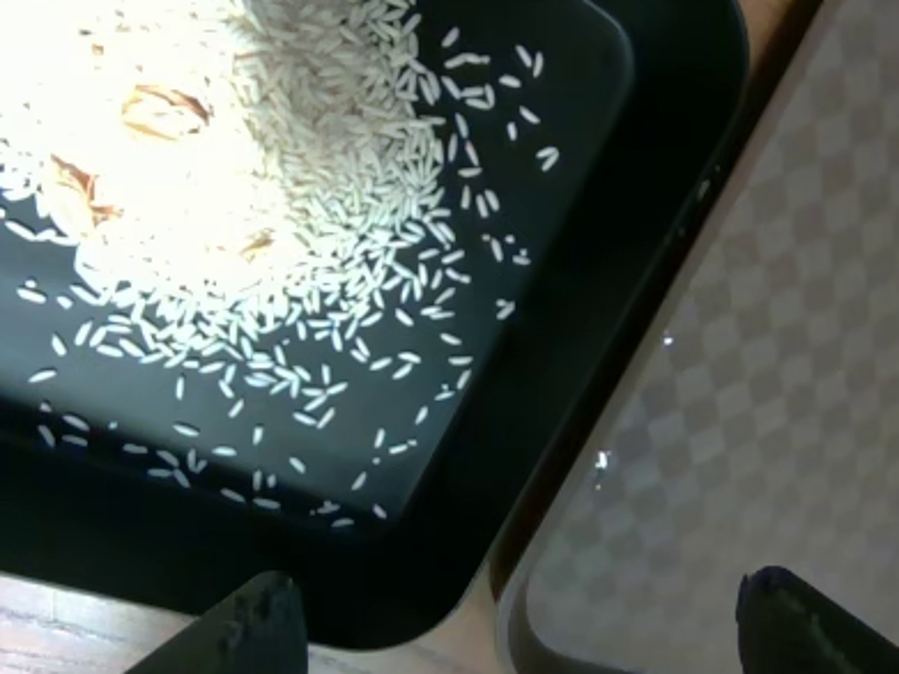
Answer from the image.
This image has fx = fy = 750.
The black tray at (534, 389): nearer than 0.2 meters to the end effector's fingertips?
yes
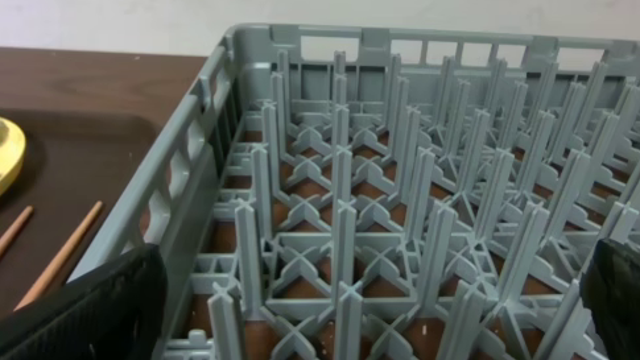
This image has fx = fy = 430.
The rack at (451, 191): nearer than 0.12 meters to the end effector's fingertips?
no
